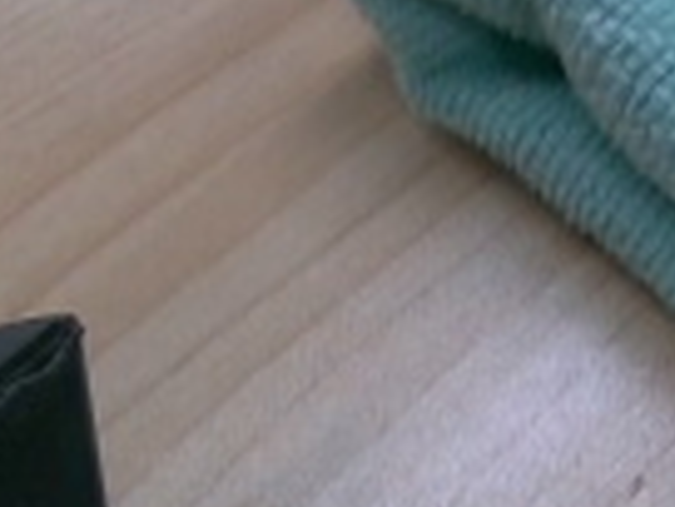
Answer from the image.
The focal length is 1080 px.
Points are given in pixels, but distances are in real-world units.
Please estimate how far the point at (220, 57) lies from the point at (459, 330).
Roughly 5.1 centimeters in a straight line.
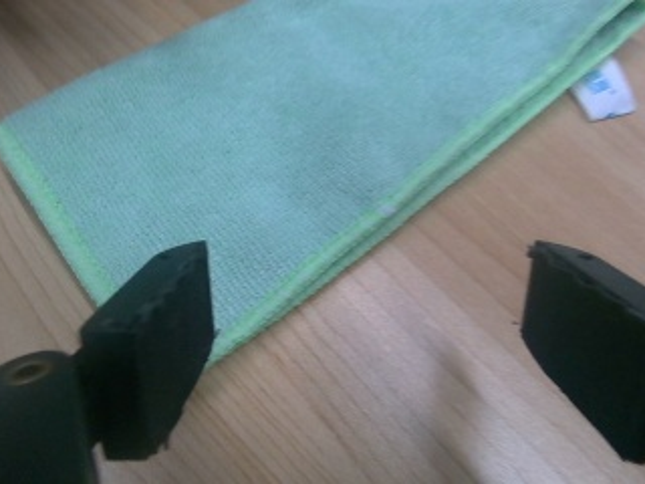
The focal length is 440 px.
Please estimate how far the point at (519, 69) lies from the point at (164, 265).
Roughly 15.8 centimeters in a straight line.
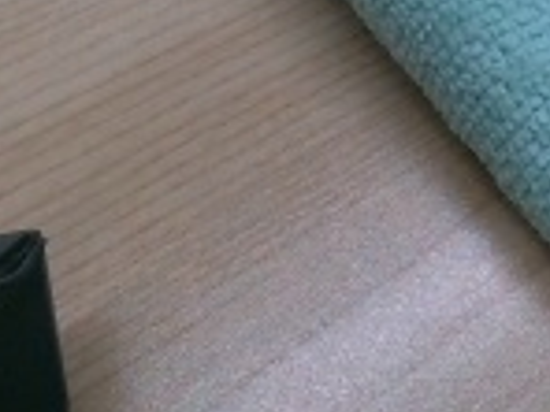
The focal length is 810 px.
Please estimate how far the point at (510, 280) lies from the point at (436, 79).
Roughly 2.7 centimeters in a straight line.
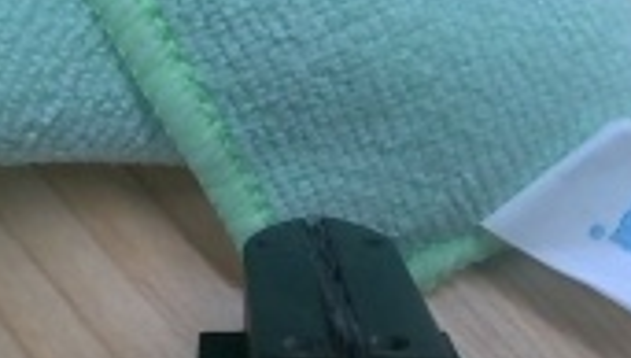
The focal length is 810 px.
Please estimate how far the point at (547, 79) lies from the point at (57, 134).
Roughly 6.9 centimeters in a straight line.
